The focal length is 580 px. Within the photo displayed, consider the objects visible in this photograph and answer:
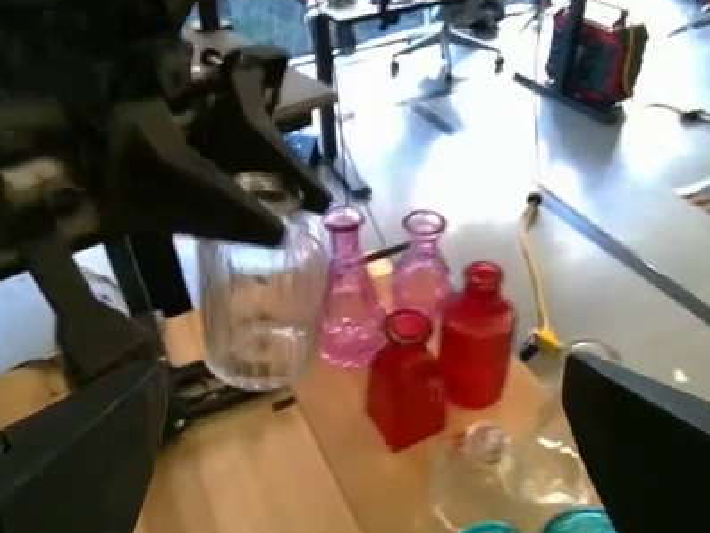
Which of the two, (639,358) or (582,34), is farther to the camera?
(582,34)

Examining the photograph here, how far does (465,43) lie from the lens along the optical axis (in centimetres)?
385.1

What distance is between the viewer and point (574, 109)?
3201 mm

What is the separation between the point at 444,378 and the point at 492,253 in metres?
1.850

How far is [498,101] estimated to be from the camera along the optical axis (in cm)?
333.5

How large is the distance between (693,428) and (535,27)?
13.577ft

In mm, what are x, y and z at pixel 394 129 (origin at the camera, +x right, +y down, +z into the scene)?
(201, -723, 3123)

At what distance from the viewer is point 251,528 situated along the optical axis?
0.567 m

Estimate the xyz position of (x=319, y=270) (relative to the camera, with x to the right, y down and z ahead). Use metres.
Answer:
(-0.017, 0.002, 0.264)

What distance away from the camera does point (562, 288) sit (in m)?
2.101

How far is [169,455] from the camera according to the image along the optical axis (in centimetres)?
63.4

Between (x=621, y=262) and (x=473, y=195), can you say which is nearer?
(x=621, y=262)

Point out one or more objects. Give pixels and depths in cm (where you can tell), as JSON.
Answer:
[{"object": "shelf", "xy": [394, 496], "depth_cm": 43.6}, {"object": "clear ribbed vase", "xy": [262, 308]}]

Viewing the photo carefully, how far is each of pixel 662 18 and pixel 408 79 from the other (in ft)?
6.272

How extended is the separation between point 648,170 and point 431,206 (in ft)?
3.274

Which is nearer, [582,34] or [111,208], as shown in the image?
[111,208]

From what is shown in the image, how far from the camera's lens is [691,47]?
3.766 m

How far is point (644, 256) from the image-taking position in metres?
2.223
